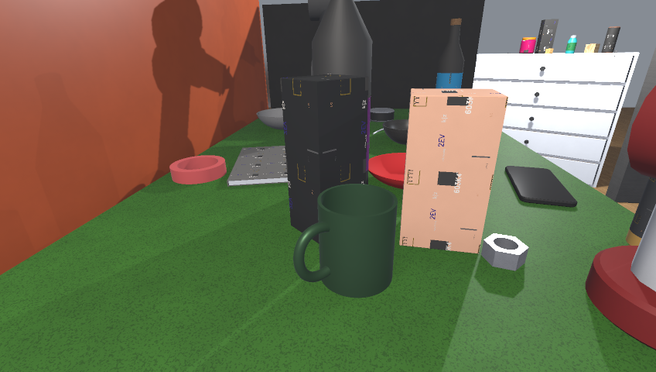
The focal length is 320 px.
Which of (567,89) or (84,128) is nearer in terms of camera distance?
(84,128)

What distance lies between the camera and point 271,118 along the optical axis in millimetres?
940

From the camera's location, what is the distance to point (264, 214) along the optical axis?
0.48 meters

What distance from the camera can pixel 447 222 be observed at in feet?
1.21

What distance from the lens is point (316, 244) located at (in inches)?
15.77

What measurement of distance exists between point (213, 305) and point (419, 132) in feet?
0.88

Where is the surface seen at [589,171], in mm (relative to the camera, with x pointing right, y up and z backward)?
(1631, 89, -2020)

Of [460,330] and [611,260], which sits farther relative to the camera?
[611,260]

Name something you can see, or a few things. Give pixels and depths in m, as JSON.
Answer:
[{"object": "box", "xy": [449, 167], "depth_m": 0.345}, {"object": "phone", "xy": [539, 187], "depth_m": 0.530}, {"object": "can", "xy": [381, 115], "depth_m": 1.056}, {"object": "nut", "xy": [503, 255], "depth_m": 0.344}]

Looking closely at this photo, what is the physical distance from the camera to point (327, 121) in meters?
0.34

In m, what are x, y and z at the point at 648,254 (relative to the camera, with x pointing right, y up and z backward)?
(0.265, -0.057, -0.268)

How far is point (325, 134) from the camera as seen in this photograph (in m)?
0.35

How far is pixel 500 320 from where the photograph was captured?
0.28 metres

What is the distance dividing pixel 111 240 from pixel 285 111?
28.2 cm

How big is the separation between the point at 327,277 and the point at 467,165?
186 millimetres

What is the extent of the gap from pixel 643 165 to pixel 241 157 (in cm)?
62.5

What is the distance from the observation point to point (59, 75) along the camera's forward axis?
0.45 m

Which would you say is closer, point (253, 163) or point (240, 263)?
point (240, 263)
